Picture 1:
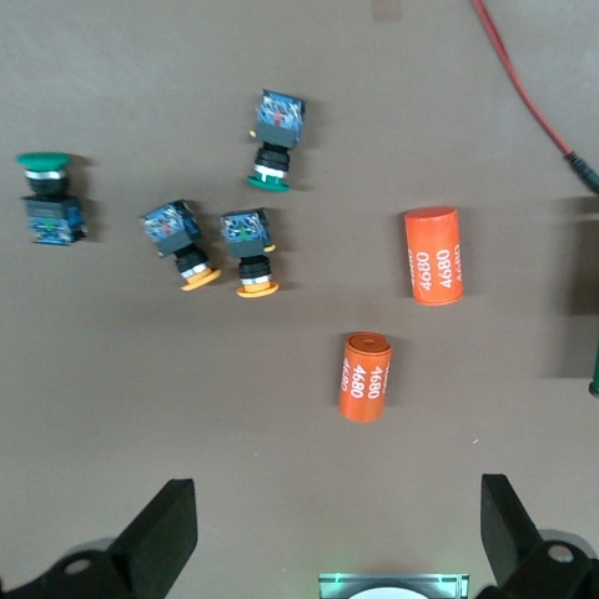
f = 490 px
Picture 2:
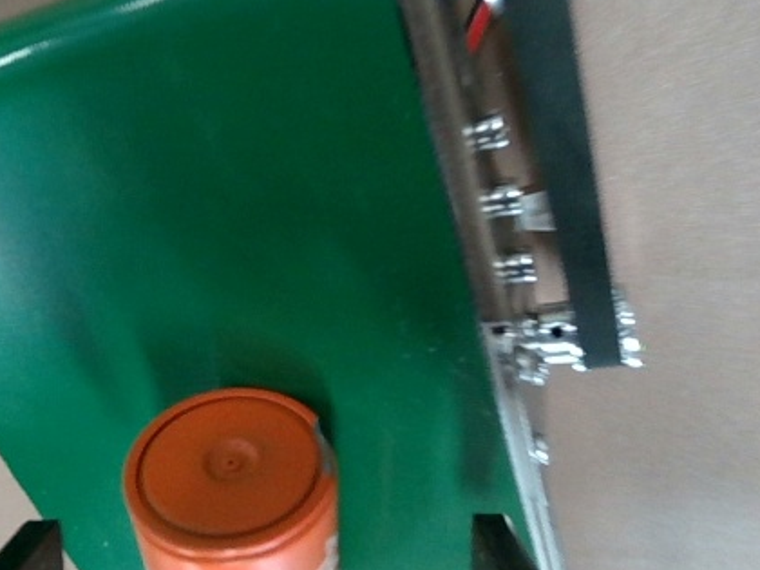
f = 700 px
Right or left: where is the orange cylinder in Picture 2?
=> left
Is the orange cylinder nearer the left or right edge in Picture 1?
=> right
